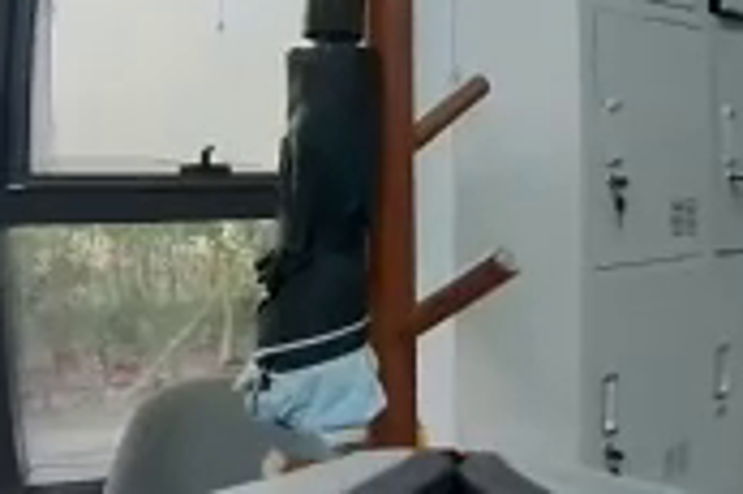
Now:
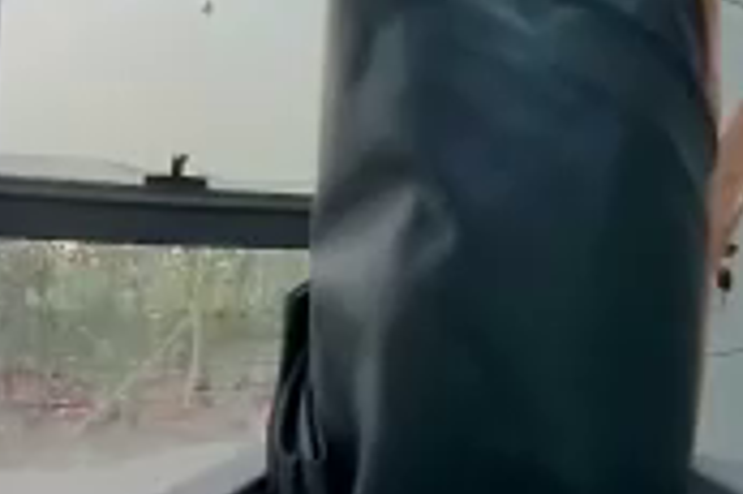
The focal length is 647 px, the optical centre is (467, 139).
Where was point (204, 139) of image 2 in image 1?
[225, 132]
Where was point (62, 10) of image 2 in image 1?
[103, 37]
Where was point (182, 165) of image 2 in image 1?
[209, 155]
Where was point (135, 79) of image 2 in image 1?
[167, 88]
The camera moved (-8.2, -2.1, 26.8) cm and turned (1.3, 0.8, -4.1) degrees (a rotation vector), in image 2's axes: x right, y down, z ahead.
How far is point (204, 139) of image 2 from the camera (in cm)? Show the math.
Match in image 1: (225, 132)
Lens distortion: too large to triangulate
Depth by eye ≈ 113.6 cm
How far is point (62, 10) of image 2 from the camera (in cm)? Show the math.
Match in image 1: (103, 37)
Lens distortion: too large to triangulate
Depth by eye ≈ 101.4 cm
